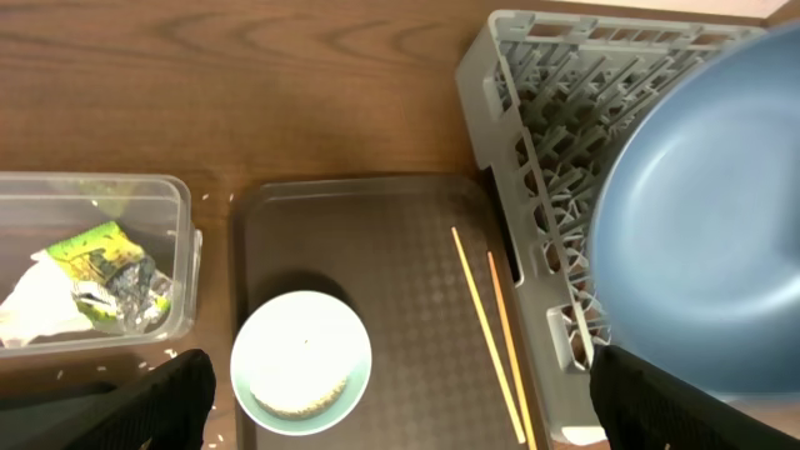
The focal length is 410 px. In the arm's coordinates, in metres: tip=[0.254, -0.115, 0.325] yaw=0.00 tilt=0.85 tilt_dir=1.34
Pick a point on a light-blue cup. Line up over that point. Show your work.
Light-blue cup: at (301, 305)
Where the gripper would land: (312, 377)
Offset right in the image ≈ -0.017 m
Offset up in the image ≈ 0.063 m
Image right, in the arm's axes = (cos(yaw), sin(yaw)) = (cos(0.00), sin(0.00)) = (1.000, 0.000)
Image up, in the arm's axes = (-sin(yaw), cos(yaw)) = (0.000, 1.000)
Move = offset right × image right + offset up × image up = -0.017 × (1.000, 0.000) + 0.063 × (0.000, 1.000) = (-0.017, 0.063) m
Goal = tip + move = (0.254, -0.115) + (-0.017, 0.063) = (0.237, -0.052) m
Length of the move = √((-0.017)² + 0.063²) = 0.065 m
Already lined up (within 0.02 m)? 0.065 ≥ 0.02, so no
